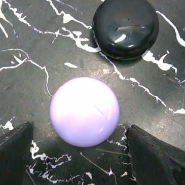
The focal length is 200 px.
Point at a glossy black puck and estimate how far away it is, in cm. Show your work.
Pixel: (125, 18)
Endpoints: (100, 49), (149, 3)
Size in the image = √((149 − 100)² + (49 − 3)²) = 67 px
True size ≈ 4.8 cm
Depth = focal length × true size / size in the image = 200 × 4.8 / 67 = 14.3 cm
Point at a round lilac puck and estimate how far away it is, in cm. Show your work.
Pixel: (84, 111)
Endpoints: (65, 82), (104, 140)
Size in the image = √((104 − 65)² + (140 − 82)²) = 70 px
True size ≈ 4.8 cm
Depth = focal length × true size / size in the image = 200 × 4.8 / 70 = 13.7 cm
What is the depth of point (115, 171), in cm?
15.0
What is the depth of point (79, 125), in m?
0.13
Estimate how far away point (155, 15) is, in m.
0.14
